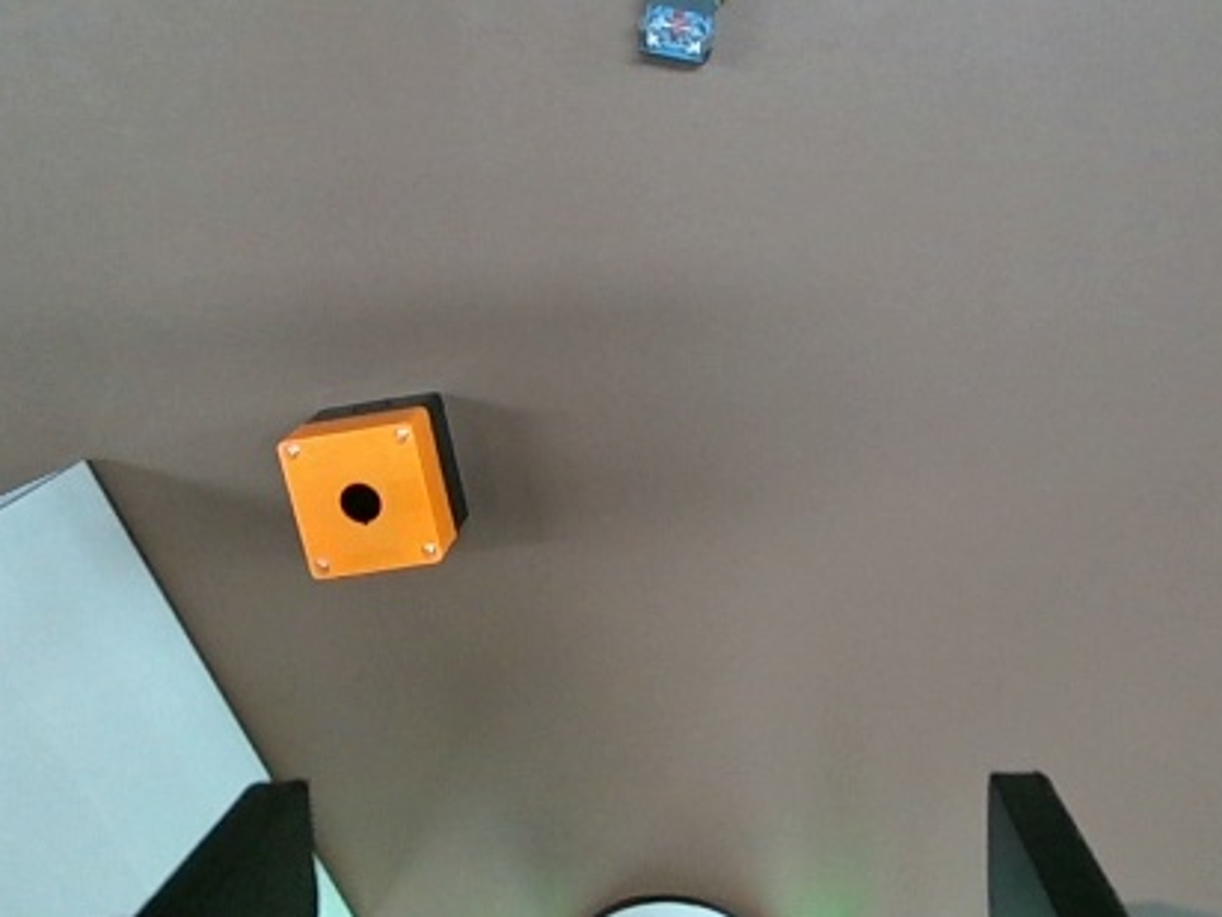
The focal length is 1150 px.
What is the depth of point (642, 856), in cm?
72.6
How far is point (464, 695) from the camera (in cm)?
69.8
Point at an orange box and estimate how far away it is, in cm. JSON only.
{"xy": [375, 491], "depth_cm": 59.7}
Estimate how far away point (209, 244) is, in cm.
62.7
